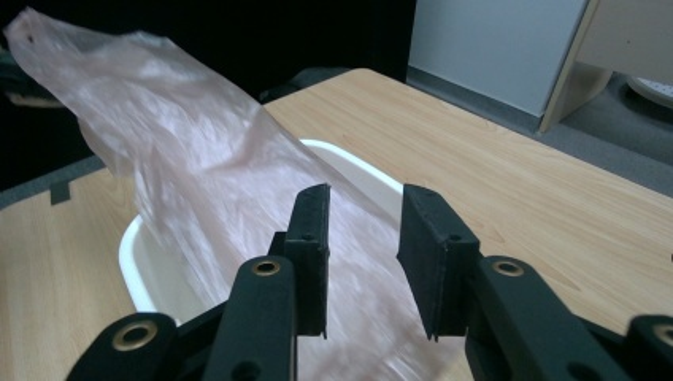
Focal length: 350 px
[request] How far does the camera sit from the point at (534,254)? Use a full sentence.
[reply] The point at (534,254) has a depth from the camera of 12.9 inches.
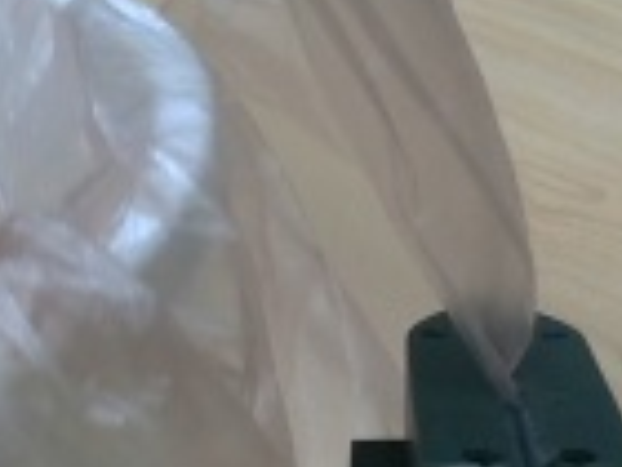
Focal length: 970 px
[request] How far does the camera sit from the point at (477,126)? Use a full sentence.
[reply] The point at (477,126) has a depth from the camera of 4.4 inches.
